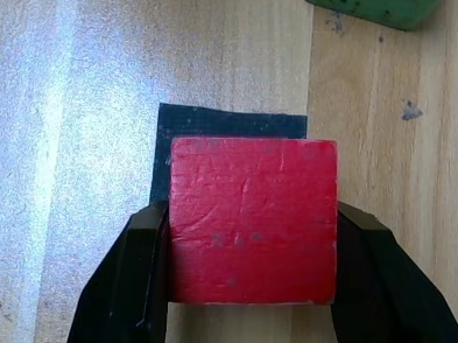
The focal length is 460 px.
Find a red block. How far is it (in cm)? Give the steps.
Pixel: (253, 201)
Opposite edges: (169, 220), (336, 221)
Size in pixels = √((336 − 169)² + (221 − 220)²) = 167 px
Physical size ≈ 4.1 cm
Distance from the camera = focal length × physical size / size in pixels = 460 × 4.1 / 167 = 11.3 cm
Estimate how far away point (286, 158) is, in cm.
11.7
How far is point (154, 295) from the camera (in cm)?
9.0
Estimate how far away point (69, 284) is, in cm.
15.0
